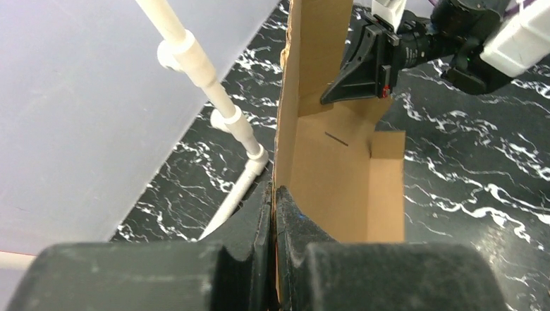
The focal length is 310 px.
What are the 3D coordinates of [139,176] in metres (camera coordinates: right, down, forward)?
(-0.292, 0.045, 0.657)

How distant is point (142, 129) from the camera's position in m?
0.621

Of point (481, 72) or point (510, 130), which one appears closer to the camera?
point (481, 72)

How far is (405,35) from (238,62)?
0.459 m

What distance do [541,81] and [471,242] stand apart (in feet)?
1.091

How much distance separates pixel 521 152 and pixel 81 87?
0.738 metres

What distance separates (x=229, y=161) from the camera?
2.123ft

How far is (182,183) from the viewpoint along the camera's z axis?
656 millimetres

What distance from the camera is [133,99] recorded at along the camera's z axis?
0.581 metres

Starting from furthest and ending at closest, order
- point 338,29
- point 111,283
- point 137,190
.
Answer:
point 137,190
point 338,29
point 111,283

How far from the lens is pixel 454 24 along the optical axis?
1.190 ft

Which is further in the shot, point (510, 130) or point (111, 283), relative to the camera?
point (510, 130)

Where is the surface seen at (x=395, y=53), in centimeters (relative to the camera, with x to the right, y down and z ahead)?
(15.5, -13.1, 38.8)

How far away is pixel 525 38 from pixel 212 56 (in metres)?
0.575

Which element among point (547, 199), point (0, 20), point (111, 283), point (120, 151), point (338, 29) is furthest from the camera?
point (120, 151)

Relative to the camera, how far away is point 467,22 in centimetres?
35.2

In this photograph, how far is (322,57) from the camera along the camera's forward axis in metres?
0.365

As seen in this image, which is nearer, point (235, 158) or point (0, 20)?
point (0, 20)

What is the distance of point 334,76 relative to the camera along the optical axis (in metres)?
0.408

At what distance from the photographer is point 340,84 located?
0.427m

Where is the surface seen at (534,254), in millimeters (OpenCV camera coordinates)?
(382, 146, 440)

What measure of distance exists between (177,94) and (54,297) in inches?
26.65

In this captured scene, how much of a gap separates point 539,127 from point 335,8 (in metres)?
0.453
